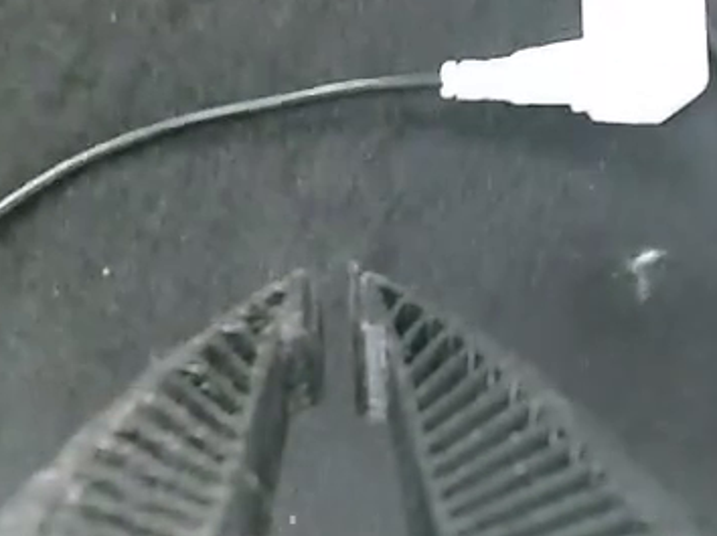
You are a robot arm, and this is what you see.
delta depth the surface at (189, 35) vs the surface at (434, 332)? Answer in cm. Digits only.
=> 9.5
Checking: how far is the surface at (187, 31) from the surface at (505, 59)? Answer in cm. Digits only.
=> 7.7
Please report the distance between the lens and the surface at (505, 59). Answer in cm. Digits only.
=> 22.0
